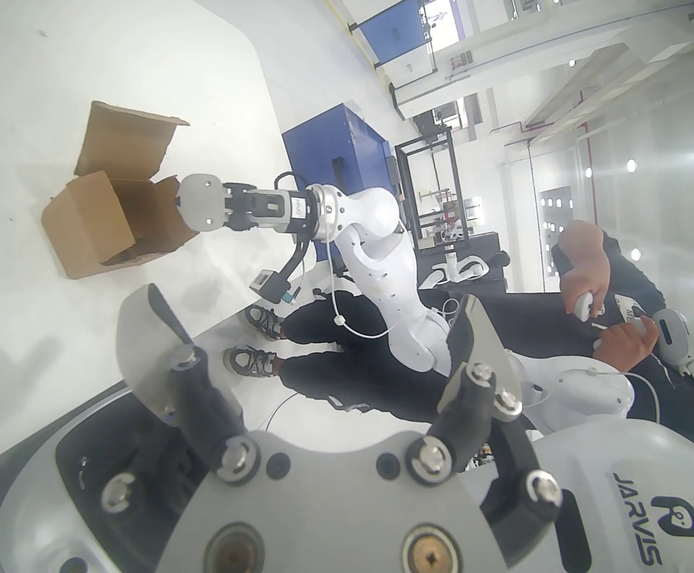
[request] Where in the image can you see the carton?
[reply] (90, 227)
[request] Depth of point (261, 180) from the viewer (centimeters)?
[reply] 57.4 cm
